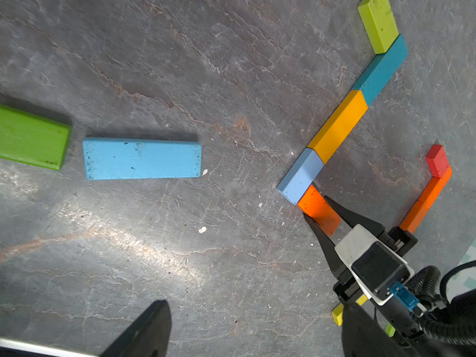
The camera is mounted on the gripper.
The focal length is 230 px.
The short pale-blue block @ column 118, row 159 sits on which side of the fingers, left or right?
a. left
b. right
a. left
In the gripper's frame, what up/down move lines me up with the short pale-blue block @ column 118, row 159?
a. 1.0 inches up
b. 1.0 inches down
a. 1.0 inches up
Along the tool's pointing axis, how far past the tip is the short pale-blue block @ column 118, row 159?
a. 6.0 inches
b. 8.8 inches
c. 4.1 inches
c. 4.1 inches
